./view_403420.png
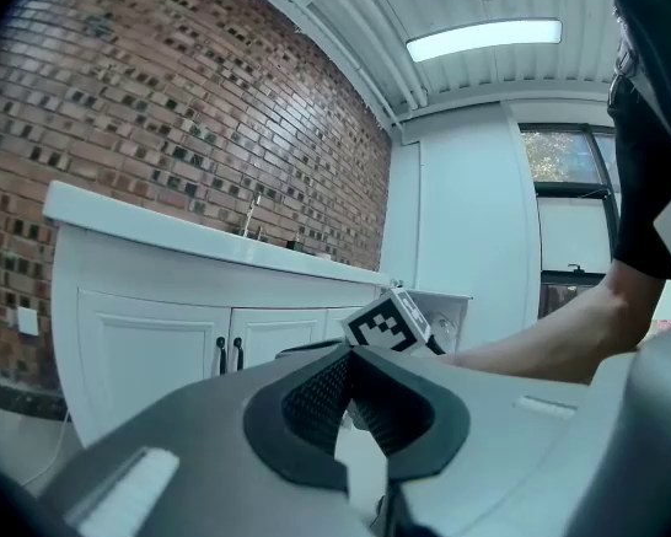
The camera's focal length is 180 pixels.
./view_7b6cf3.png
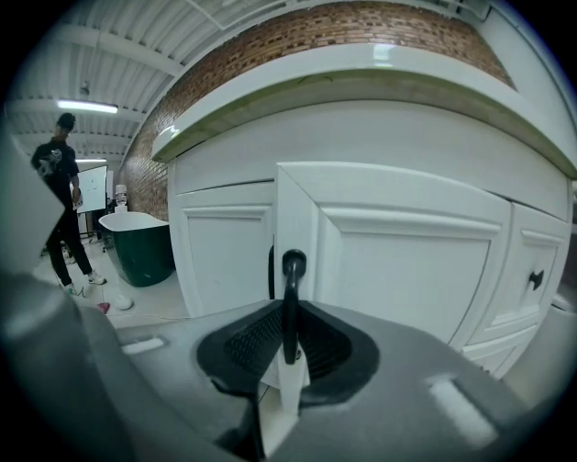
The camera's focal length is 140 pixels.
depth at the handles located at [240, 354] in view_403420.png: 36.8 cm
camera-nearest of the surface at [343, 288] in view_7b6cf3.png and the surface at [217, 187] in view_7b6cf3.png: the surface at [343, 288] in view_7b6cf3.png
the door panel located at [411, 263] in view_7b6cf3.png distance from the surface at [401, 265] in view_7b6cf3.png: 1.2 cm
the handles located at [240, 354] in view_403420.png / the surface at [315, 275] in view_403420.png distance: 26.1 cm
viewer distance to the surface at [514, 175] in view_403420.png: 106.3 cm
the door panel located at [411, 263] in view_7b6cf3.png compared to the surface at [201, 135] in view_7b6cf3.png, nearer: the door panel located at [411, 263] in view_7b6cf3.png
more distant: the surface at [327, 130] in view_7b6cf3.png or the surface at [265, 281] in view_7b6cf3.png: the surface at [265, 281] in view_7b6cf3.png
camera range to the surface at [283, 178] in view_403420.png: 93.0 cm
